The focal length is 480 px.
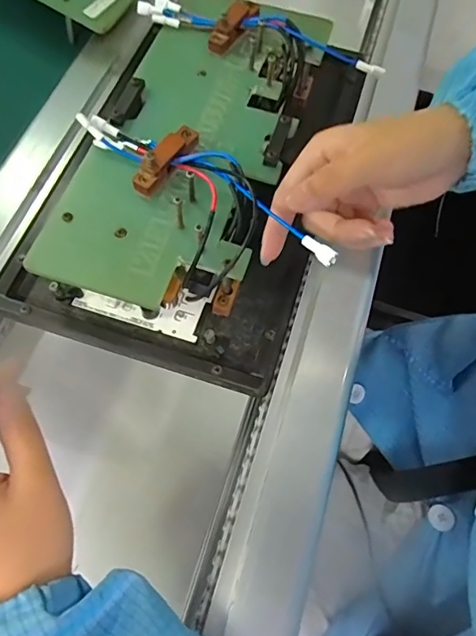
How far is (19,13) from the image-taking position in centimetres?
43.3

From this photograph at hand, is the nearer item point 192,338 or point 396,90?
point 192,338

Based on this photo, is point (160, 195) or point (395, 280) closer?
point (160, 195)

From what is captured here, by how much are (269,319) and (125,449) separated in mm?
162

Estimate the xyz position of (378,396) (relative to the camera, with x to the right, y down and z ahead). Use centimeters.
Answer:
(14.1, 7.9, 47.9)

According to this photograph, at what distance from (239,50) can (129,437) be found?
1.070ft

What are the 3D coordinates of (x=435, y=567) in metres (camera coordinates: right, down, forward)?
(0.155, 0.195, 0.372)

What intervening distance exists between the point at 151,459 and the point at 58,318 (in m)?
0.14

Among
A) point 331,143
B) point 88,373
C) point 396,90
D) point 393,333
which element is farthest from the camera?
point 396,90

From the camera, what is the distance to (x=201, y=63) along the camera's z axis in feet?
1.25

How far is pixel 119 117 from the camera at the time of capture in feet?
1.13

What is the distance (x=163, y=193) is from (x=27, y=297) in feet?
0.40

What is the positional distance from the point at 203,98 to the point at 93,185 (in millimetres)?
112

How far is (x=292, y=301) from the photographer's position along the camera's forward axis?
342 mm

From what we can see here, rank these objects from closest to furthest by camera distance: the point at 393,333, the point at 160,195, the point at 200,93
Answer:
the point at 160,195 < the point at 200,93 < the point at 393,333

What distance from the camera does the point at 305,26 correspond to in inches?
16.16

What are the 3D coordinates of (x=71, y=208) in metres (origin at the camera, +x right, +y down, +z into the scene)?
(-0.110, -0.072, 0.315)

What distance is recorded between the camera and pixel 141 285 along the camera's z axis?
29.2 centimetres

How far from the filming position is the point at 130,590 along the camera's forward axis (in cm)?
23.0

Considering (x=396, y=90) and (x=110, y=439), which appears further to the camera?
(x=396, y=90)

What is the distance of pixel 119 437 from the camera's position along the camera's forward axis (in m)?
0.39

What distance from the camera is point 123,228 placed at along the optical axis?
311 millimetres

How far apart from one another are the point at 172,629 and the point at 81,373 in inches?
9.21
